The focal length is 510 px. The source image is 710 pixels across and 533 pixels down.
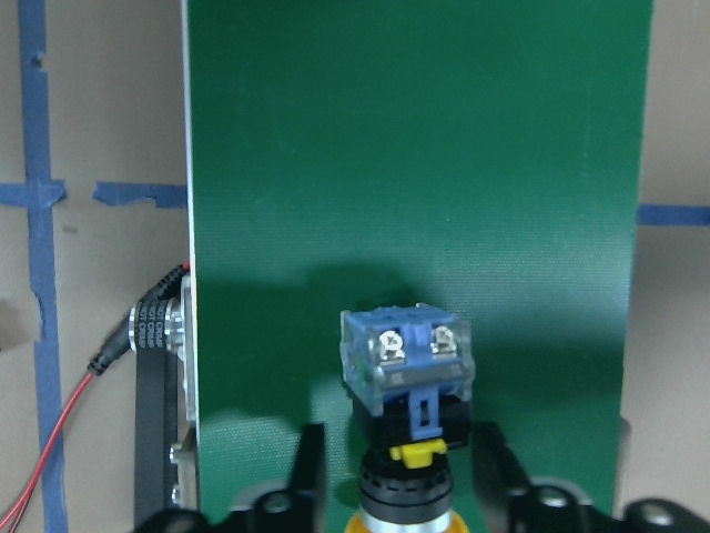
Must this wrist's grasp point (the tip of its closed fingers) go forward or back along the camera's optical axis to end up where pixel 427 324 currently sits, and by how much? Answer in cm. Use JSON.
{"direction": "back", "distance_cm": 1.9}

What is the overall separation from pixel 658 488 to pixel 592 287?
178 mm

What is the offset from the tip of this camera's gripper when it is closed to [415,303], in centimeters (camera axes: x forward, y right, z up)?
(1.0, 0.7, 4.6)

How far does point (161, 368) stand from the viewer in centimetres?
18.7

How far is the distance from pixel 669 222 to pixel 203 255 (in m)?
0.231

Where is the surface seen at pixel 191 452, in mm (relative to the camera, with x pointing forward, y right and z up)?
(168, -54, -60)

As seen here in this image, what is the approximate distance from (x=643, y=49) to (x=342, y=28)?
10.0 cm

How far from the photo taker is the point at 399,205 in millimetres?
165

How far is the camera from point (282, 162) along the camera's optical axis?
0.157m

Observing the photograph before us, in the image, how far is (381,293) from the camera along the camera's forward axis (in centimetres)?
16.8

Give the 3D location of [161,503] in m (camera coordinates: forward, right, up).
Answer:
(0.180, -0.069, -0.083)

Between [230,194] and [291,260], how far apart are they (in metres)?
0.027

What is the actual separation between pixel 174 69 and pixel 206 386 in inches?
5.34

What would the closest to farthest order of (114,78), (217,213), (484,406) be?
(217,213), (484,406), (114,78)

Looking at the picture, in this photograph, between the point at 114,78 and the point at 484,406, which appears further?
the point at 114,78

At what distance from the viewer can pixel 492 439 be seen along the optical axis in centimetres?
14.2

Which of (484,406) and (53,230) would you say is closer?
(484,406)

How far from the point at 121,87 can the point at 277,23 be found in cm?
9.8

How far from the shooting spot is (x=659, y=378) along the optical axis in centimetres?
27.4

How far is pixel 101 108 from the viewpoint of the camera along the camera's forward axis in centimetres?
21.4

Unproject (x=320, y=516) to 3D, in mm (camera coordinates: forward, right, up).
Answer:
(136, -10, -65)

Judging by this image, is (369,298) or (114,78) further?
(114,78)

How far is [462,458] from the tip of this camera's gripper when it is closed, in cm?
3.1

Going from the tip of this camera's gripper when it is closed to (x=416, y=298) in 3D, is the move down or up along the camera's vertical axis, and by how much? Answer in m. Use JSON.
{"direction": "up", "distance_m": 0.048}

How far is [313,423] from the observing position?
17.0 cm

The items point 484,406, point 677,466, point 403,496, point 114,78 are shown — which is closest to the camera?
point 403,496

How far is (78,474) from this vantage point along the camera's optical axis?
0.767ft
